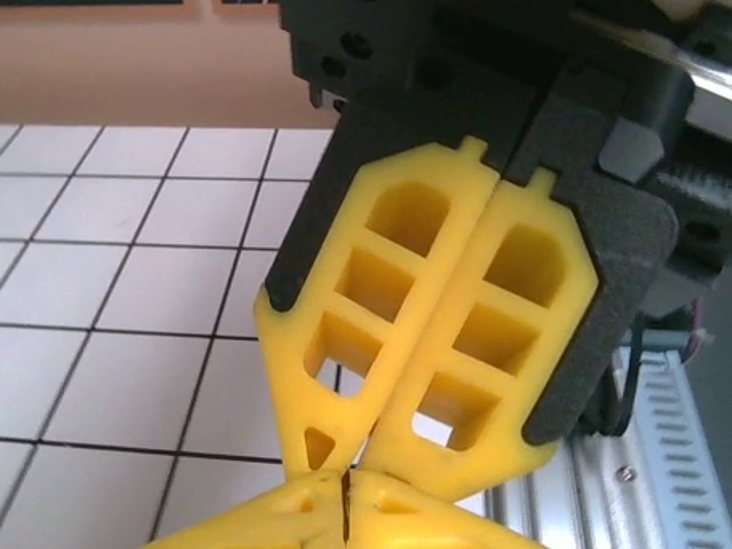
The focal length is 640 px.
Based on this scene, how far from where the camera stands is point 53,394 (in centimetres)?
44.6

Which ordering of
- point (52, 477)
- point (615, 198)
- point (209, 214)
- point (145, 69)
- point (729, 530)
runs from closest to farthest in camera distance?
1. point (615, 198)
2. point (729, 530)
3. point (52, 477)
4. point (209, 214)
5. point (145, 69)

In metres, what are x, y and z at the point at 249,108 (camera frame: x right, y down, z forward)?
(-0.137, -0.196, 0.741)

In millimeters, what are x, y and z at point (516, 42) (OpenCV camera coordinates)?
(24, -37, 102)

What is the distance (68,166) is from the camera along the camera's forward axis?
646 mm

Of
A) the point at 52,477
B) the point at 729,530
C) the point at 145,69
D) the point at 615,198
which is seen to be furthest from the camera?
the point at 145,69

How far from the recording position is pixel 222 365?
463mm

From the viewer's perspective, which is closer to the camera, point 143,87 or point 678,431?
point 678,431

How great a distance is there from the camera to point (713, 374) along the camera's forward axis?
1.483 feet

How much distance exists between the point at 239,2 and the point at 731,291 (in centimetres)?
53.6

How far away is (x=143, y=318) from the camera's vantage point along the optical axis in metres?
0.496

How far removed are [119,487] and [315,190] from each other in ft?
1.194

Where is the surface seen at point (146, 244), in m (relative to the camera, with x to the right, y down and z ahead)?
(-0.196, -0.027, 0.558)

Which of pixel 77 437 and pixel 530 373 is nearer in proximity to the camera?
pixel 530 373

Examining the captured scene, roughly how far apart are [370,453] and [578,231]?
0.046 metres

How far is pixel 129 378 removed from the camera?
1.495ft

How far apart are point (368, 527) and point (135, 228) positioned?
547 millimetres

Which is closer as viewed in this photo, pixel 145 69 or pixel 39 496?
pixel 39 496

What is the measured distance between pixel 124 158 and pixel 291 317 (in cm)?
61.9

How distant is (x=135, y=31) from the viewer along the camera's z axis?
0.689m

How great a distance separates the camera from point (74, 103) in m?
0.753

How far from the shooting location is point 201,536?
0.071 metres
